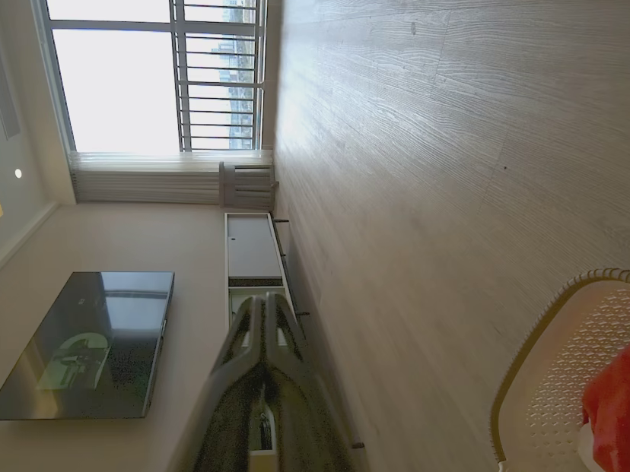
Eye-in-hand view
In the depth comparison of the wall-mounted television at (87,344) and point (456,61), the closer one is point (456,61).
The distance from the camera to point (273,167) is 366 centimetres.
The camera's distance to point (277,134) is greater than its distance to point (20,266) by 110 centimetres.
